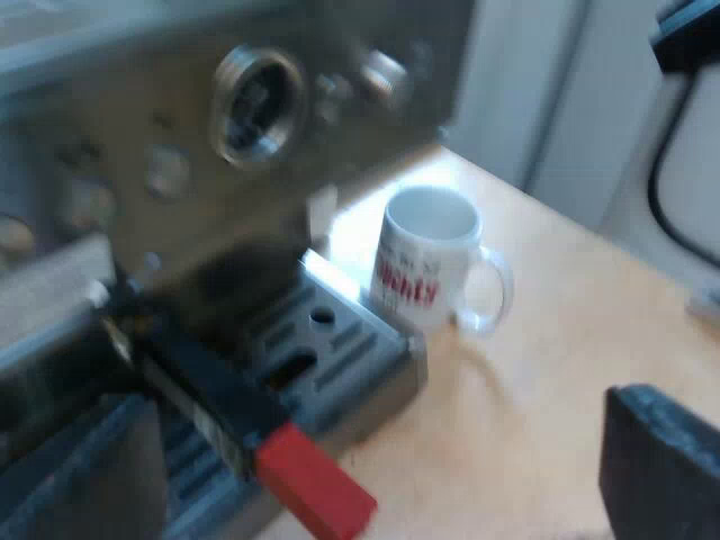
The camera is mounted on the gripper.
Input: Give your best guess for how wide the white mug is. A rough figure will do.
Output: 11cm.
